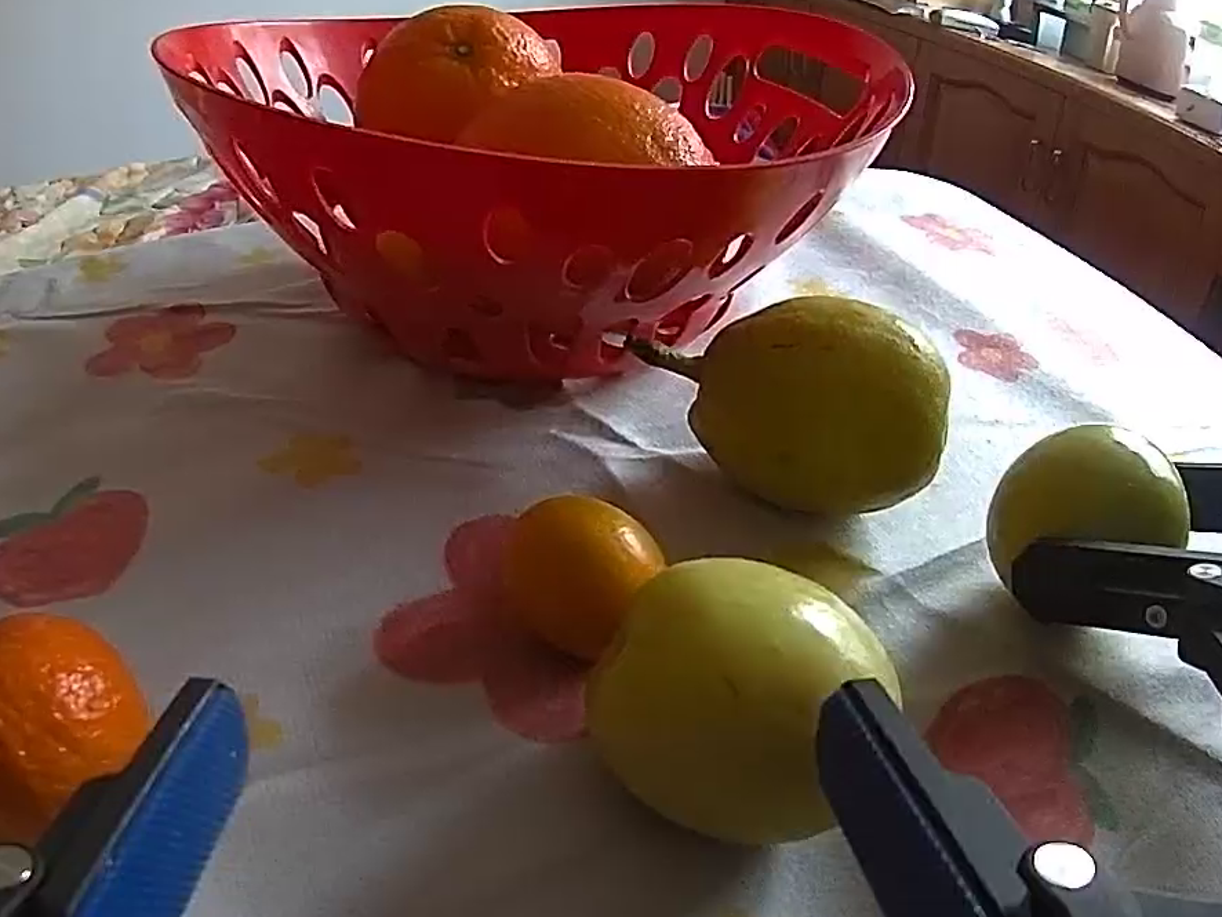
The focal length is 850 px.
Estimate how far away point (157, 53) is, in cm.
20.0
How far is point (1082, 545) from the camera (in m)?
0.153
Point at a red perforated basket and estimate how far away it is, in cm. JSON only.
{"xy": [531, 240], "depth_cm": 18.5}
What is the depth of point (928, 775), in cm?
8.5
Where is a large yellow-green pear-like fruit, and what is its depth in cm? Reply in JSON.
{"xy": [821, 406], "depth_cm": 18.8}
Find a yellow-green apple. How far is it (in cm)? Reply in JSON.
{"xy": [738, 695], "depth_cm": 12.1}
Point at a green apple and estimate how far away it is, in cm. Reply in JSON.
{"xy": [1090, 502], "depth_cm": 16.1}
